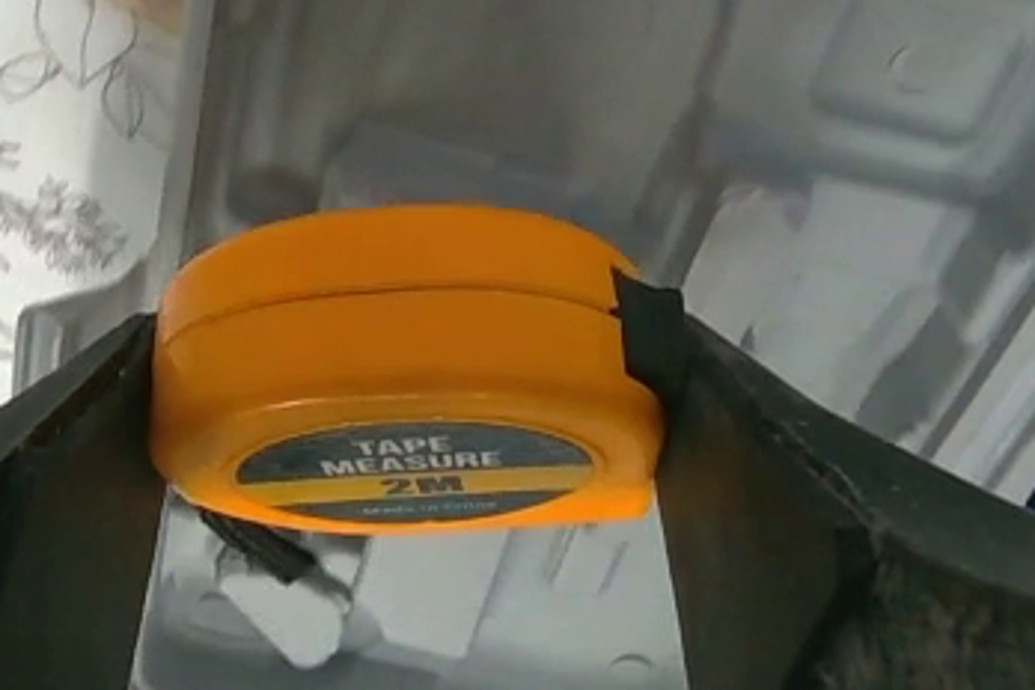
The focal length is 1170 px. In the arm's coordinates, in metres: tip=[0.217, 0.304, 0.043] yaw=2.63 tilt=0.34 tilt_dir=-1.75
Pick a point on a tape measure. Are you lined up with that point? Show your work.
Tape measure: at (370, 370)
Where the gripper would land: (412, 343)
Offset right in the image ~ 0.000 m
Offset up in the image ~ 0.019 m (as if seen from straight overhead; perspective puts the point's pixel below the landing spot)
Image right, in the arm's axes = (cos(yaw), sin(yaw)) = (cos(2.63), sin(2.63)) = (-0.872, 0.490)
Image up, in the arm's axes = (-sin(yaw), cos(yaw)) = (-0.490, -0.872)
Move = offset right * image right + offset up * image up = 0.000 * (-0.872, 0.490) + 0.019 * (-0.490, -0.872) = (-0.009, -0.017) m
Target = tip + move = (0.217, 0.304) + (-0.009, -0.017) = (0.208, 0.287) m
Length of the move = sqrt((-0.009)**2 + (-0.017)**2) = 0.019 m
Lined up (within 0.02 m)? 0.019 < 0.02, so yes
